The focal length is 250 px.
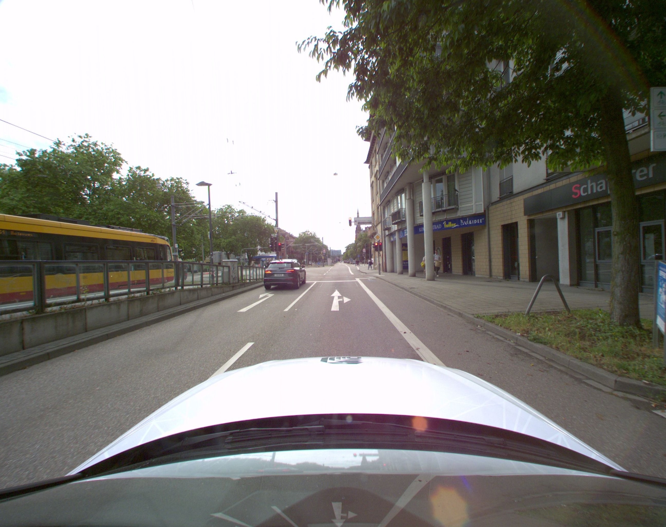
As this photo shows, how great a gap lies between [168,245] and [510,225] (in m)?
21.1

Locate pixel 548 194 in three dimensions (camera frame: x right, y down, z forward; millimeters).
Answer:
(8778, -2766, 10389)

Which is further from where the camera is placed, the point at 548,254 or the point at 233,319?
the point at 548,254

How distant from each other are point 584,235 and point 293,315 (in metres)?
11.6

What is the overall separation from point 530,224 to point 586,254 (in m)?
2.50

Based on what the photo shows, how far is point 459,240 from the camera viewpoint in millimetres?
18555

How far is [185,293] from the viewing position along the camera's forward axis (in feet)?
27.7

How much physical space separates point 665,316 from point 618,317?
4.64ft

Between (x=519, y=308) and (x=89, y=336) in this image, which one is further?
(x=519, y=308)

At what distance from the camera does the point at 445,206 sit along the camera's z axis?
1640 centimetres

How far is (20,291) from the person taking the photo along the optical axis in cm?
856

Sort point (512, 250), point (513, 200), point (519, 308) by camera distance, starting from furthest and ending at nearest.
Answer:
point (512, 250) > point (513, 200) > point (519, 308)

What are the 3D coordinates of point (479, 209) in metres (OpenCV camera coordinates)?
(8.51, -3.10, 14.91)

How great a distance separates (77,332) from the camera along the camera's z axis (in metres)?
4.95

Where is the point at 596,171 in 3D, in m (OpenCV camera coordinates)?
(4.45, -1.54, 4.28)

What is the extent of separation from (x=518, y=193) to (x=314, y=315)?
12048mm

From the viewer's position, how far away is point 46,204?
34961 millimetres

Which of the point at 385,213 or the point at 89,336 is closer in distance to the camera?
the point at 89,336

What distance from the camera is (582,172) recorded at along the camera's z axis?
14.5 feet

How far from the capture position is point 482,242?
15.6 m

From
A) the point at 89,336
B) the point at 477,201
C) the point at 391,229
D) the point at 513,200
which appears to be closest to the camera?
the point at 89,336

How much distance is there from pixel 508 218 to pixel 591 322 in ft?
34.6

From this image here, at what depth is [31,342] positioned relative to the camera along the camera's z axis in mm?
4183
